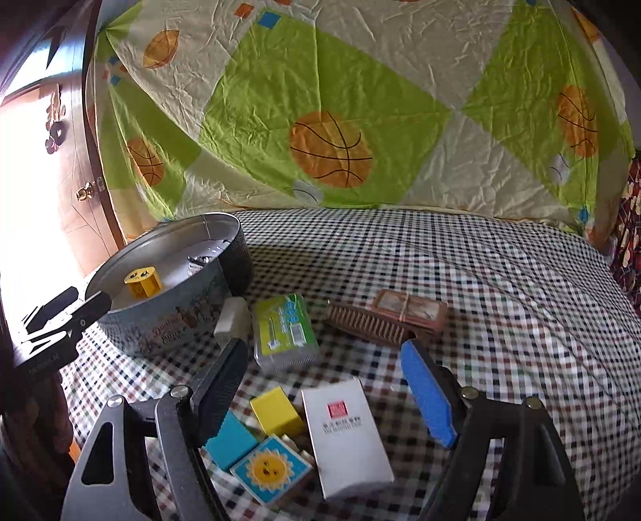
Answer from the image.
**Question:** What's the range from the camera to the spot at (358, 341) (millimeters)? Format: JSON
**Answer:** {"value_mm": 216}

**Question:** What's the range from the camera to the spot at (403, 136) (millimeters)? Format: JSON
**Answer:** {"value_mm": 370}

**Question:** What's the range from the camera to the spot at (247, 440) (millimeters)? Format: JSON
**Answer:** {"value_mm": 118}

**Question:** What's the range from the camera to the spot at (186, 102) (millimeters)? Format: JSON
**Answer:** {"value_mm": 390}

